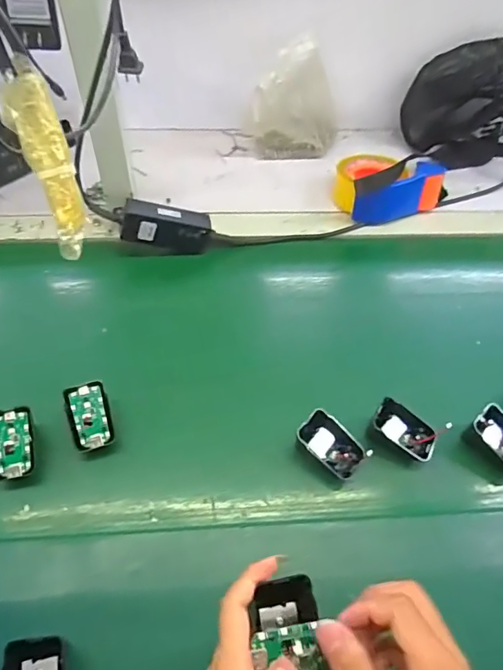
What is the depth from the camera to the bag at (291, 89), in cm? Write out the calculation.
Edges: (304, 35), (303, 159)
Real size across the view ≈ 19.7 cm
Size in the image = √((304 - 303)² + (159 - 35)²) = 124 px
Focal length ≈ 480 px
Depth = focal length · real size / size in the image = 480 · 19.7 / 124 = 76.3 cm
